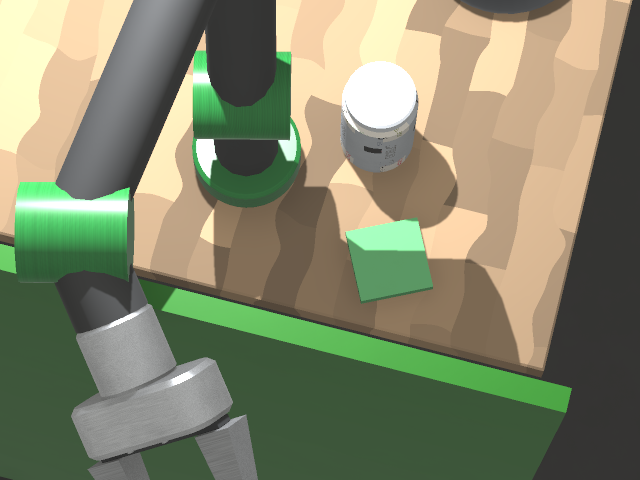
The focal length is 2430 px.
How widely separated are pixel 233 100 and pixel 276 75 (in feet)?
0.142

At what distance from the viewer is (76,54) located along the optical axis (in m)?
2.298

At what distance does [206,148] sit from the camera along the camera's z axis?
2.237 metres

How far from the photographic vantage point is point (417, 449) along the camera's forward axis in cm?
214.1

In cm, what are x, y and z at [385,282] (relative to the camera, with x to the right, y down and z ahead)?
(6.0, 3.9, 222.9)

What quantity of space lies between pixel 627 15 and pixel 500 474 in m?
0.470

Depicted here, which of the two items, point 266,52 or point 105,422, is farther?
point 266,52

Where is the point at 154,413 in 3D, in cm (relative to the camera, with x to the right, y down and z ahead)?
(-12.3, 12.9, 180.8)

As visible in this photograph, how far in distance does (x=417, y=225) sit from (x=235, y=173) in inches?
6.89

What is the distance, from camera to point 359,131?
85.20 inches

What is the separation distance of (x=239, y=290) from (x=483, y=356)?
0.232 m

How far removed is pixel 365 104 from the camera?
2150mm

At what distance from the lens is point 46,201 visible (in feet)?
5.907

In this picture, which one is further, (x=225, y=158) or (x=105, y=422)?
(x=225, y=158)

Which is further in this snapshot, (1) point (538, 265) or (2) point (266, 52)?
(1) point (538, 265)

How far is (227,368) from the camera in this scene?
2.022 metres

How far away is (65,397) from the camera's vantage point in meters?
2.337

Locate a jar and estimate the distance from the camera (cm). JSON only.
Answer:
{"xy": [378, 116], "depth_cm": 214.7}
